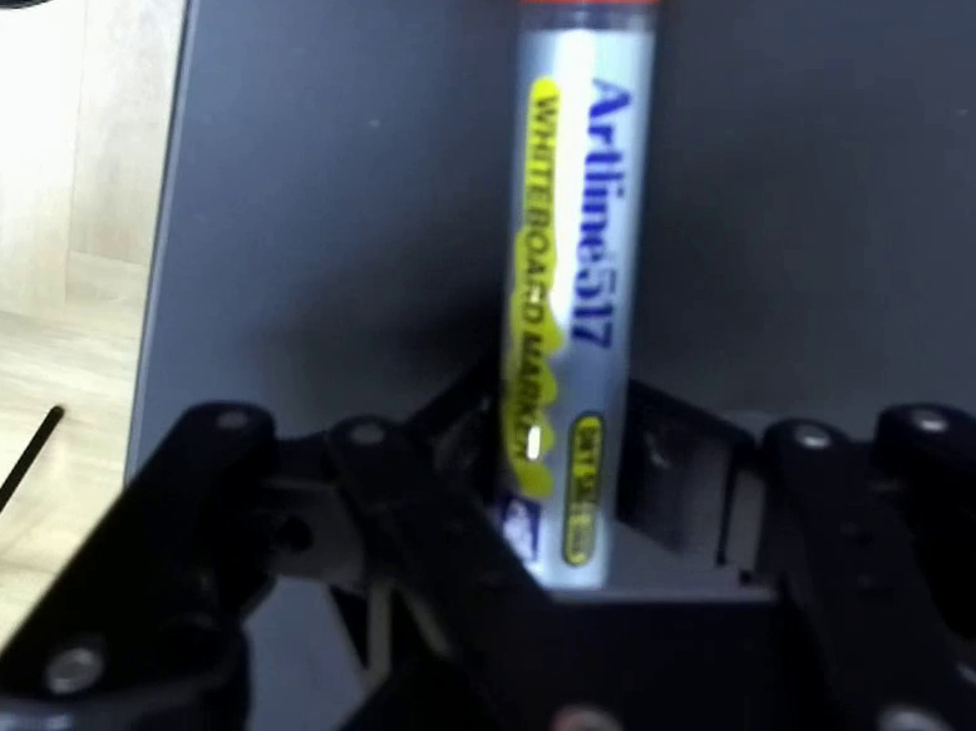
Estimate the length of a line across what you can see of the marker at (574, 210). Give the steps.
Physical size: about 1.8 cm
Endpoints: (512, 208), (639, 214)
Size in pixels = sqrt((639 - 512)^2 + (214 - 208)^2) = 127 px
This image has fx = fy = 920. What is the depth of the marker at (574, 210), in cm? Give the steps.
Depth = focal length * physical size / size in pixels = 920 * 1.8 / 127 = 13.0 cm
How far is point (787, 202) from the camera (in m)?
0.148
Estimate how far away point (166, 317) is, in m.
0.161
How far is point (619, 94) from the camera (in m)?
0.122
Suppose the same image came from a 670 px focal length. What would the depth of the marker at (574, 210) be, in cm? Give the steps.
Depth = focal length * physical size / size in pixels = 670 * 1.8 / 127 = 9.5 cm
